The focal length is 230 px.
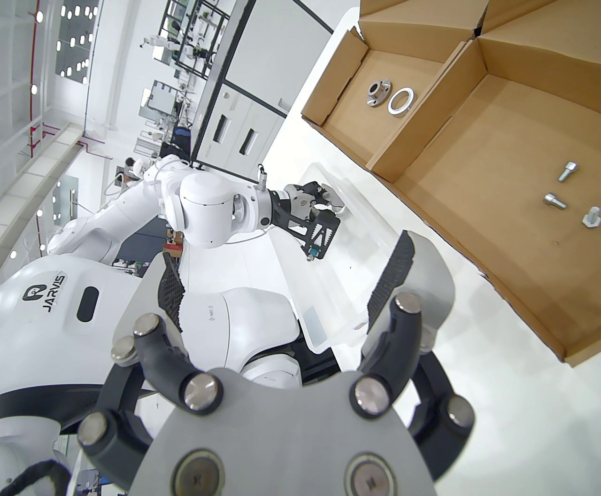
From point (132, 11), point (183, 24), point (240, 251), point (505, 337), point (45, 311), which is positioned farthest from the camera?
point (132, 11)

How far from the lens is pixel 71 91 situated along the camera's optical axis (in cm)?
463.3

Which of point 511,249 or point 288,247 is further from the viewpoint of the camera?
point 288,247

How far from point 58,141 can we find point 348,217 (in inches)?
290.21

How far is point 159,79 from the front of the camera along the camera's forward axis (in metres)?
4.573

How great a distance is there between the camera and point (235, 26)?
0.746 metres

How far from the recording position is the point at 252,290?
0.595 metres

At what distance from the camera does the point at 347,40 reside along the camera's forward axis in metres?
0.490

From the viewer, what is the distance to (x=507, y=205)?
25.2 cm

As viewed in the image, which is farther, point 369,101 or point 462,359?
point 369,101

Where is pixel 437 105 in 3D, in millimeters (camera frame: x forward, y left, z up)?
(308, -221, 196)

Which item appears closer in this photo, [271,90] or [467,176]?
[467,176]

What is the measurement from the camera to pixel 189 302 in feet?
1.654

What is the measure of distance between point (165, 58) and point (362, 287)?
5.586 m

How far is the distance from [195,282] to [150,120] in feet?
13.066

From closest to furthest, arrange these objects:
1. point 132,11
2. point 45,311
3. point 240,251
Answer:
1. point 45,311
2. point 240,251
3. point 132,11

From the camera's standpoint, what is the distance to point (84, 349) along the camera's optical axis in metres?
0.327

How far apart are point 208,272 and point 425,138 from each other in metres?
3.727

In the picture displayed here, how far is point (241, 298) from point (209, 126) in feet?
2.413

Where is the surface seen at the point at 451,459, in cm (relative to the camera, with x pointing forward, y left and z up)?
(4.9, -4.1, -5.4)

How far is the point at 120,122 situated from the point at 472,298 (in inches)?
274.78

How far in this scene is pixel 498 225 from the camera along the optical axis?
0.841 feet

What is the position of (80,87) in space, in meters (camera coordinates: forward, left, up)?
(4.608, 4.470, 3.339)
